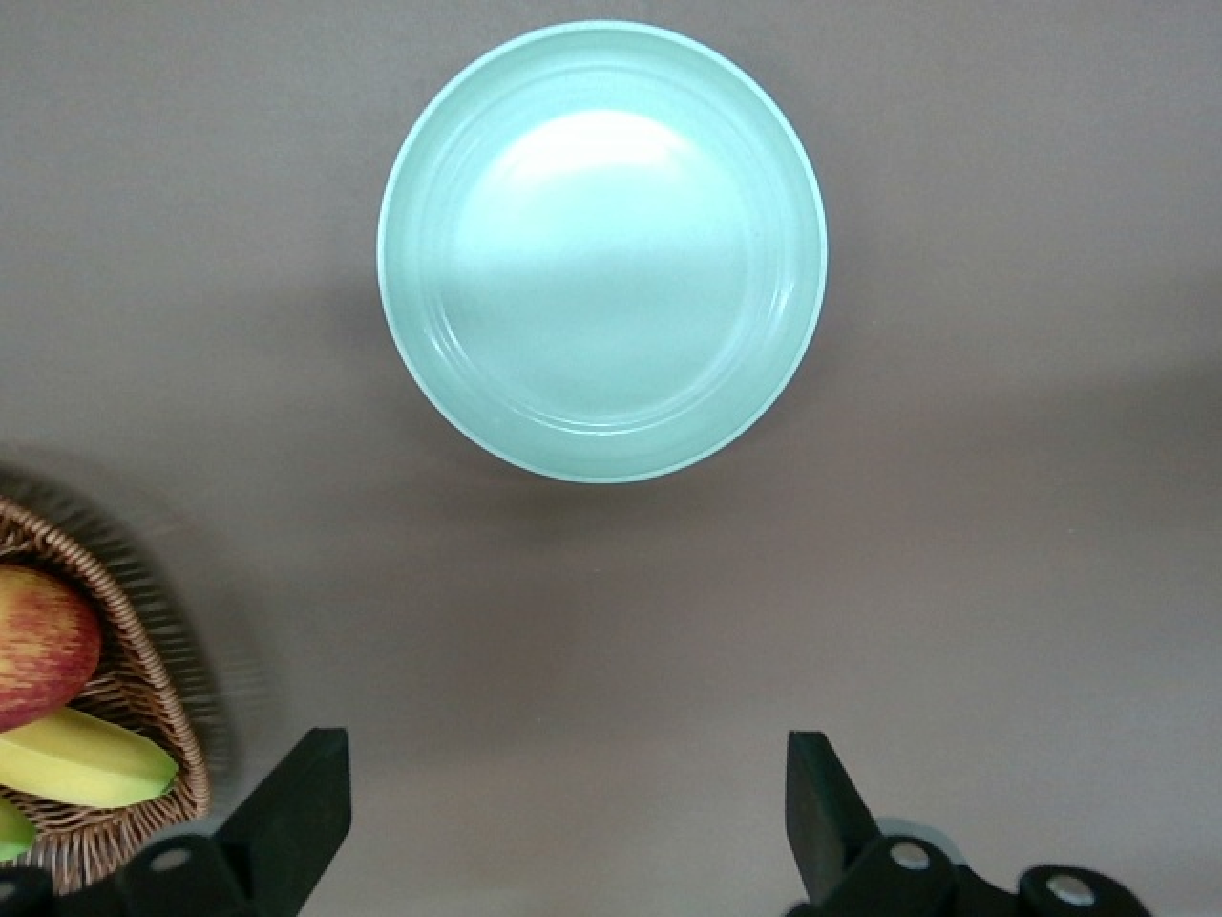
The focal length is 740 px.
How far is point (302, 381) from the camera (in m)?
0.353
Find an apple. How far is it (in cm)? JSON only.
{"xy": [42, 648], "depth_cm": 32.4}
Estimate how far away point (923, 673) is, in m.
0.454
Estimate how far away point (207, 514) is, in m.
0.371
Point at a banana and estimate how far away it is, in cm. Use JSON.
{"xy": [86, 759], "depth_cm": 36.3}
